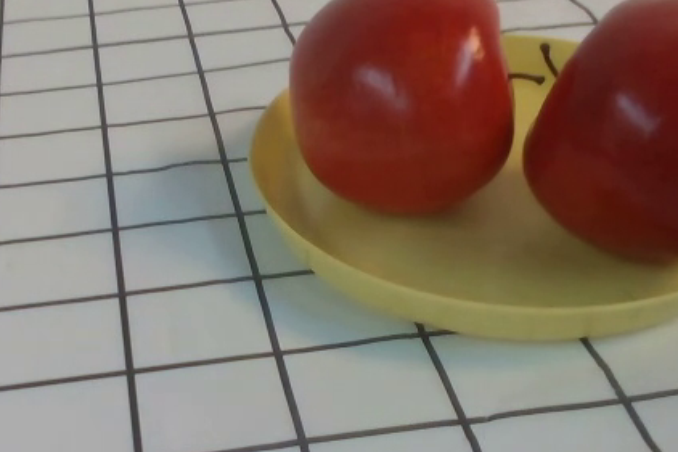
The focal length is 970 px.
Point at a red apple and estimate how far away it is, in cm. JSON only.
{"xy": [624, 139], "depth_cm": 29.2}
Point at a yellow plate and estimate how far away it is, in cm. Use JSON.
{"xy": [490, 267], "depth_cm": 33.4}
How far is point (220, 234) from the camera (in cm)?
36.1
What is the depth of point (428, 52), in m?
0.31
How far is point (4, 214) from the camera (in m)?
0.38
